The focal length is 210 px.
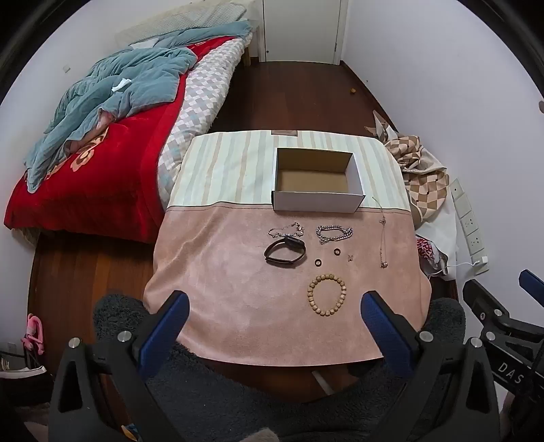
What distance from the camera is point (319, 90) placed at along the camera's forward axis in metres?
1.466

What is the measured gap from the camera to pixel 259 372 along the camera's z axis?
0.648 metres

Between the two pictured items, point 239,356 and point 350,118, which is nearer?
point 239,356

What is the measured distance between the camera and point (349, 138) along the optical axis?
0.538 m

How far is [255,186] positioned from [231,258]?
6.83 inches

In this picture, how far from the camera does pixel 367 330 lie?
0.328 meters

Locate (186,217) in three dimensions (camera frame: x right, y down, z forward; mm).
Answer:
(-194, -31, 433)

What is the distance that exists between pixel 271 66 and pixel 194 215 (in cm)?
216.0

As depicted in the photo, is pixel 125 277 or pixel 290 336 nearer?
pixel 290 336

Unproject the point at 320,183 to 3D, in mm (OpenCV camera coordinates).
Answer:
(107, -110, 466)

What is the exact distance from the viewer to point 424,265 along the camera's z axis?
2.373 ft

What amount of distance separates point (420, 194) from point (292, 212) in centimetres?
69.3

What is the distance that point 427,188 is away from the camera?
73.4cm

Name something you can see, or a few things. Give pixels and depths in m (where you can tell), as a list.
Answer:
- earring [350,257]: 0.390 m
- empty white cardboard box [318,201]: 0.398 m
- power strip [471,224]
- red blanket [101,163]: 0.458 m
- chunky silver chain bracelet [334,233]
- black watch band [285,252]

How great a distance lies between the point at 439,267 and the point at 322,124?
1101mm

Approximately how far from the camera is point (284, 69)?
5.519 feet

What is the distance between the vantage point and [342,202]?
0.395 metres
